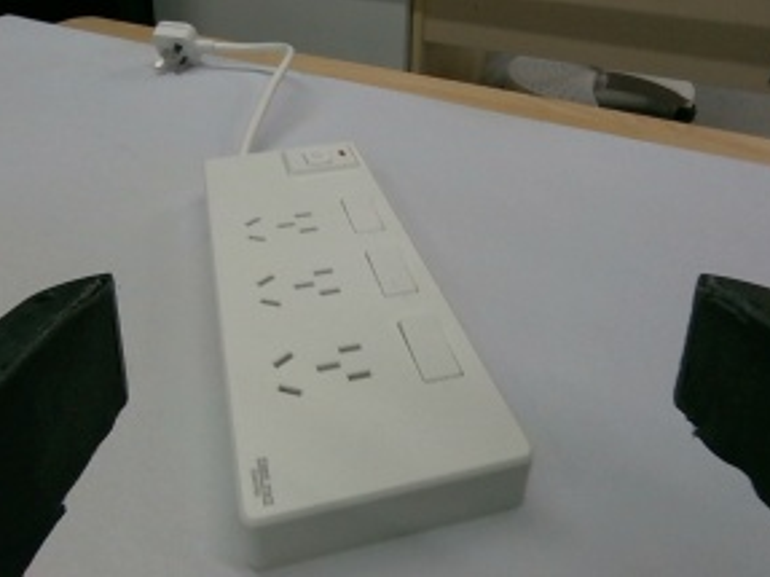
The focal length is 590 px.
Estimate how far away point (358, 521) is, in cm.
16.3
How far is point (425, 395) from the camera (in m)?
0.185
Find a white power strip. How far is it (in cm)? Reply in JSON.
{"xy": [382, 452], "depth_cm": 16.9}
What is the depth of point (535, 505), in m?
0.180
